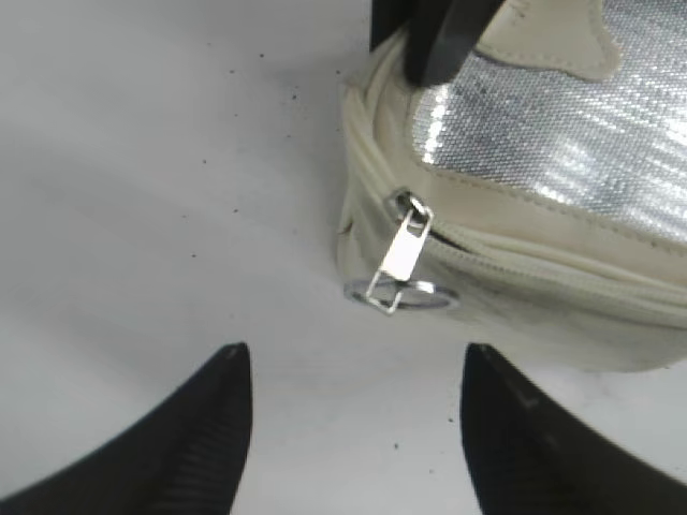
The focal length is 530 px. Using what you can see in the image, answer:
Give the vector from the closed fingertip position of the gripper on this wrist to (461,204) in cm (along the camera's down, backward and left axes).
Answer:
(-4.1, -2.2, -2.9)

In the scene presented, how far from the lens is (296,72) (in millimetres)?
323

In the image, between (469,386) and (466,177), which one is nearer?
(469,386)

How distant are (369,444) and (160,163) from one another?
0.192 metres

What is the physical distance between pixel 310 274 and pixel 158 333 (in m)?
0.085

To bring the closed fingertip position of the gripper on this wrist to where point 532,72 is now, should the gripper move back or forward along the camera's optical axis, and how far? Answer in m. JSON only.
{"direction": "forward", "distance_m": 0.032}

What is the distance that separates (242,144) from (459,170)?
0.626ft

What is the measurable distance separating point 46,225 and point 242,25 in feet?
0.542

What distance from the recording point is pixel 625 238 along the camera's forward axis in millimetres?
142

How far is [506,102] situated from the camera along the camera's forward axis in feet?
0.492

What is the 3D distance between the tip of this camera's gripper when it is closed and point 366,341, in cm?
16.2

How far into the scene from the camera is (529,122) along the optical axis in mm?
149

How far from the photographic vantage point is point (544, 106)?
150 mm

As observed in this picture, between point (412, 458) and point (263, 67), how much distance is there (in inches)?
9.36

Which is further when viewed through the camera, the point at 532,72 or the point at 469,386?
the point at 532,72

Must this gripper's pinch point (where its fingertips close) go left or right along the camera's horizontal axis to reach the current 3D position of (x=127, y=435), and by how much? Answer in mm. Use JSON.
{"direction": "left", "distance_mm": 35}

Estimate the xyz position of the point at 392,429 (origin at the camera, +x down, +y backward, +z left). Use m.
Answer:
(0.096, -0.269, -0.025)

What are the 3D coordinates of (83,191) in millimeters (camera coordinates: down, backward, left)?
(-27, -298, 146)

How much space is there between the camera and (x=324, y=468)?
0.263 meters

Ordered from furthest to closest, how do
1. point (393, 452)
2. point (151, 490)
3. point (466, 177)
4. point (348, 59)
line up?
point (348, 59), point (393, 452), point (466, 177), point (151, 490)

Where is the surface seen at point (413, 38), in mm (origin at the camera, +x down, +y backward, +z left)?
(-50, -131, -17)

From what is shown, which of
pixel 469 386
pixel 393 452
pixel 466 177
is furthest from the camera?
pixel 393 452

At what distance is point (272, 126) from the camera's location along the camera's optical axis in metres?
0.313

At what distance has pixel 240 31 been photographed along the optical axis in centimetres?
33.0

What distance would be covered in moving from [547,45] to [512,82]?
0.048ft

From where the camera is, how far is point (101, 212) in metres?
0.295

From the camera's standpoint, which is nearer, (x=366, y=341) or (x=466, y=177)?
(x=466, y=177)
